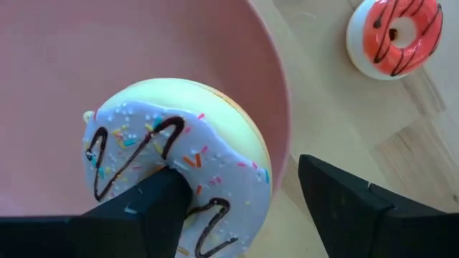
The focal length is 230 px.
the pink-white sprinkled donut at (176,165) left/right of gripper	left
